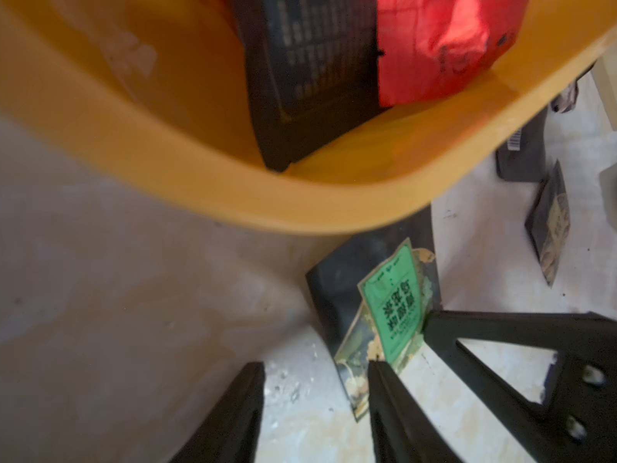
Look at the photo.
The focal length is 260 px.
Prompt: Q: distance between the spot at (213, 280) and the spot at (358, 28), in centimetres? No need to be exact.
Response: approximately 9 cm

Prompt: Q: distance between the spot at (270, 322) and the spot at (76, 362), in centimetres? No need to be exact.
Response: approximately 6 cm

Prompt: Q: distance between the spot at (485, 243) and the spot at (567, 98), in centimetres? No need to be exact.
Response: approximately 16 cm

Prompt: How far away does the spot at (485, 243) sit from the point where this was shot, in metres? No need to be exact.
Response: approximately 0.18 m

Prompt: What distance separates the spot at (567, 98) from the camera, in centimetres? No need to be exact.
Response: approximately 23 cm

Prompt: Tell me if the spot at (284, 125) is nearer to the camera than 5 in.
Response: yep

